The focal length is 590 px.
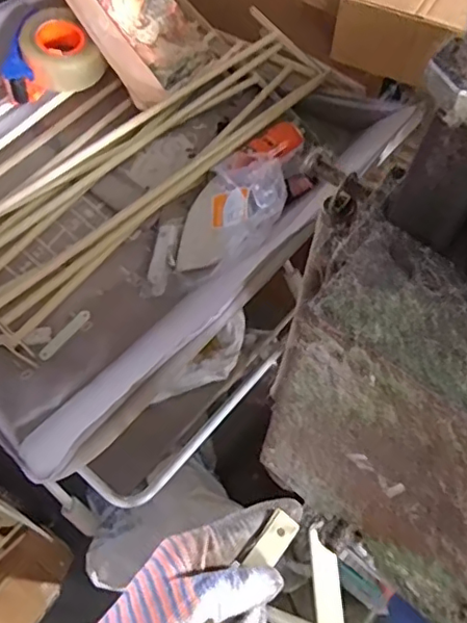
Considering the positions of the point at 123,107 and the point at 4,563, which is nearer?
the point at 123,107

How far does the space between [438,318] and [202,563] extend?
286mm

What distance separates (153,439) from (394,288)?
4.333 feet

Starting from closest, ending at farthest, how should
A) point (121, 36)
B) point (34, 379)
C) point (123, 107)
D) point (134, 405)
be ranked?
point (134, 405) → point (34, 379) → point (121, 36) → point (123, 107)

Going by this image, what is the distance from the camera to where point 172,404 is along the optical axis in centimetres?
141.0

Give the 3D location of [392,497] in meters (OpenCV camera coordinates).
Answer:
(0.044, 0.051, 0.167)

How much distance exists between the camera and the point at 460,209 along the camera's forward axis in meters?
0.127

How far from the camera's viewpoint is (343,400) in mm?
150

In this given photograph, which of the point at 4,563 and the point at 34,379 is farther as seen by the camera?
the point at 4,563

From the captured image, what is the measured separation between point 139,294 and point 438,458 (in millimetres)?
750

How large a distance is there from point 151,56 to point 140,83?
49 mm

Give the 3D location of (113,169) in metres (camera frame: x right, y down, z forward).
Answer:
(-0.198, -0.237, 0.969)

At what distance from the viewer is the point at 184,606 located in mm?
332

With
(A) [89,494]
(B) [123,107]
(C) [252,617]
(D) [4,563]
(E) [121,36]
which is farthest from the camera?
(A) [89,494]

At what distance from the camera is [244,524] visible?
390mm

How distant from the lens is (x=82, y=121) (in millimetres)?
1021

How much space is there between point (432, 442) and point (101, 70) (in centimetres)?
98.9

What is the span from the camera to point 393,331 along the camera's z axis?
127mm

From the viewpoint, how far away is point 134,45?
0.902m

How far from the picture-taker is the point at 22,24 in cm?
94.5

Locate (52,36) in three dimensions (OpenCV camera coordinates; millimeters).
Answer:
(-301, -457, 960)

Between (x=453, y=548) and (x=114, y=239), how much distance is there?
77.1 centimetres

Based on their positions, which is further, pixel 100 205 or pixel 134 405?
pixel 100 205
